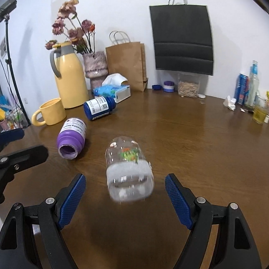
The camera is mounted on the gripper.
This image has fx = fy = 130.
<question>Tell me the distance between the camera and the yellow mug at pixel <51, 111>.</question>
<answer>38.1 cm.</answer>
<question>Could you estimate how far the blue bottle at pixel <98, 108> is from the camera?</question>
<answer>36.7 cm.</answer>
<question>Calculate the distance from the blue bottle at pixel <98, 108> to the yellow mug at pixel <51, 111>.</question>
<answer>19.1 cm.</answer>
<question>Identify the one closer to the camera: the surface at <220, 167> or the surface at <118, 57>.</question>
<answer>The surface at <220, 167>.</answer>
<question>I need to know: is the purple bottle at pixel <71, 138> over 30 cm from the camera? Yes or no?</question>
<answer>No.</answer>
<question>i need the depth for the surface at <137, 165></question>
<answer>15.6 cm.</answer>
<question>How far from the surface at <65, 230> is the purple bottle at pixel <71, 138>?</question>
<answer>17.2 cm.</answer>
